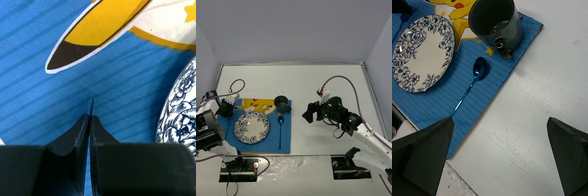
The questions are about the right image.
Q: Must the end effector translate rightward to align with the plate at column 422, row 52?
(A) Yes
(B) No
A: (B)
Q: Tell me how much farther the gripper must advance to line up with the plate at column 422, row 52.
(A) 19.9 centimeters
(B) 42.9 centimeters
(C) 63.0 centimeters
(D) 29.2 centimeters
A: (D)
